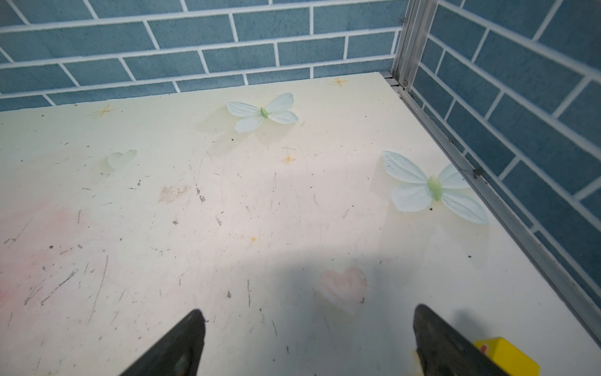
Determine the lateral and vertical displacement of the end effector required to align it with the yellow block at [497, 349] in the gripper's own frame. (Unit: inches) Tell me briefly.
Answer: It's 4.2 in to the right and 1.3 in down.
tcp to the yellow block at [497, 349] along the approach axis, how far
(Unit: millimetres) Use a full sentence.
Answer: The fingertips would draw even with the yellow block at [497, 349] after a forward move of 5 mm.
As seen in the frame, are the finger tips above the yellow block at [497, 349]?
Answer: Yes.
